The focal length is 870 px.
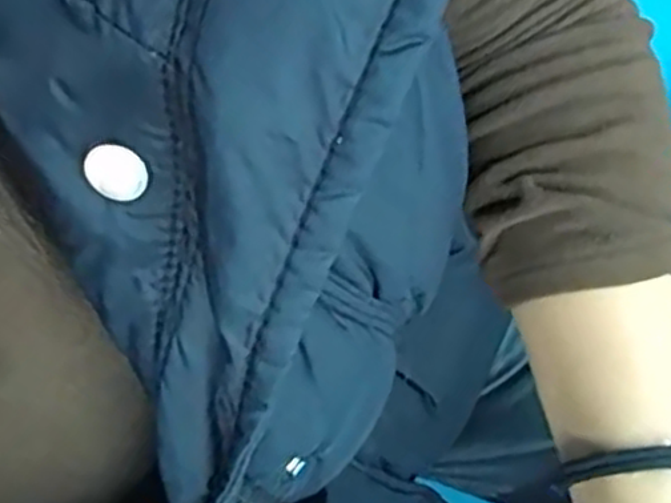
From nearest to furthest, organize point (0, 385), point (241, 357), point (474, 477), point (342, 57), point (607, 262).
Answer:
1. point (342, 57)
2. point (241, 357)
3. point (0, 385)
4. point (607, 262)
5. point (474, 477)

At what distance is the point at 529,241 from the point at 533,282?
15 millimetres

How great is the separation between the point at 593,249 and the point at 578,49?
7.1 centimetres

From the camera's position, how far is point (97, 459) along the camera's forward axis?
0.211 metres

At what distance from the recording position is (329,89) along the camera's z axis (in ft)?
0.400

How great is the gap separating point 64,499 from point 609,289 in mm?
175

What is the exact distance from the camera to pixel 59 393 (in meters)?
0.200

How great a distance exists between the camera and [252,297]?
140 mm

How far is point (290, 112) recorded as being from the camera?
123 millimetres

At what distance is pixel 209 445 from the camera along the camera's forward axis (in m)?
0.177

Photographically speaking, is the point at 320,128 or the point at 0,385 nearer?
the point at 320,128

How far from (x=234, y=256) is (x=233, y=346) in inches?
0.76

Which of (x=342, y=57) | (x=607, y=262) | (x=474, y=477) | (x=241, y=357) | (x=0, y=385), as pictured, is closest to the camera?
(x=342, y=57)

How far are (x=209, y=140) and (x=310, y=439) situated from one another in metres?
0.130

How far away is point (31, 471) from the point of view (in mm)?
203

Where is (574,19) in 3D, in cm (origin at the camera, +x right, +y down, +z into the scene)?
(8.5, -8.2, 29.9)

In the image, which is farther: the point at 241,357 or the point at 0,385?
the point at 0,385

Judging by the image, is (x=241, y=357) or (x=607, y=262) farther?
(x=607, y=262)

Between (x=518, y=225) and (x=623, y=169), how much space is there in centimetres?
4.1

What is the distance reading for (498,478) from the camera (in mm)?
567

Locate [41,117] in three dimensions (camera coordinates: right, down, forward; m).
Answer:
(-0.047, -0.022, 0.145)

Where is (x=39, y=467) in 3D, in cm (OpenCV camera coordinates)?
(-6.7, 4.9, 20.4)

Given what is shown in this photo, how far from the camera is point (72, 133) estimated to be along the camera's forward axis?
0.146 metres
